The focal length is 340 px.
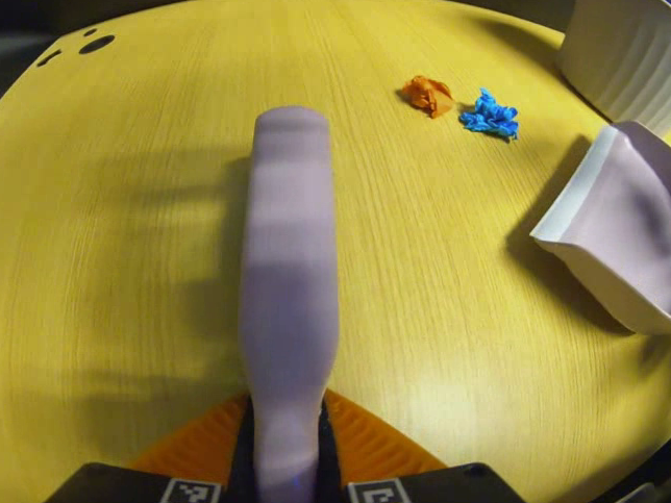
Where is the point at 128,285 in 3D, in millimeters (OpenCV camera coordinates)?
(-109, 21, 151)

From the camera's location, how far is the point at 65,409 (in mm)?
115

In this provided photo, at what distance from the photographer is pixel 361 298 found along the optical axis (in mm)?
162

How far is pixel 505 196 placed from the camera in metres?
0.199

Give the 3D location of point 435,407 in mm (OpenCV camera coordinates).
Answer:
(51, 85, 142)

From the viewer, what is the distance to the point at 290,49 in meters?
0.254

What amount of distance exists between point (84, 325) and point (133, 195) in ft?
0.311

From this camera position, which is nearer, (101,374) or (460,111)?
(101,374)

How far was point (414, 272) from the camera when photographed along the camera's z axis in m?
0.170

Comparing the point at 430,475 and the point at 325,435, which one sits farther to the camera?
the point at 325,435

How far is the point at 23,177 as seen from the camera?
16.9 cm

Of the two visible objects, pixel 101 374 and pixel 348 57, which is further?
pixel 348 57

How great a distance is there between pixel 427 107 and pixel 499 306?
0.169m

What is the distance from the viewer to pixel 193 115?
20.9cm

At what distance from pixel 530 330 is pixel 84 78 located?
44.9cm

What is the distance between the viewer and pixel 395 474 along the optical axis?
0.070 m

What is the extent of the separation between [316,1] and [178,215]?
375mm
